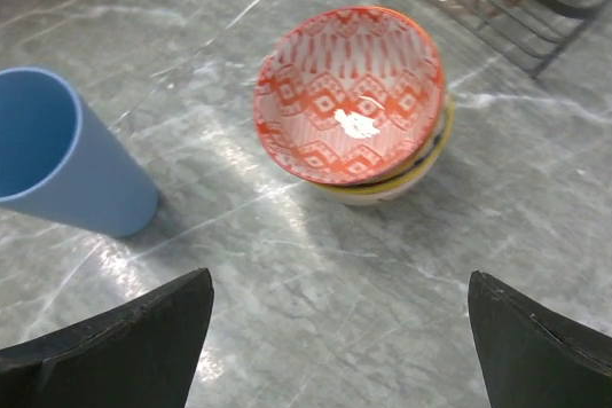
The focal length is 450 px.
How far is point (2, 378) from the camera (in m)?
0.063
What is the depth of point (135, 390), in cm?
9.9
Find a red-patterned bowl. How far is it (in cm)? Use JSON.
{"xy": [348, 102], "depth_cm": 32.1}
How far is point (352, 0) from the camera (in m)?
0.431
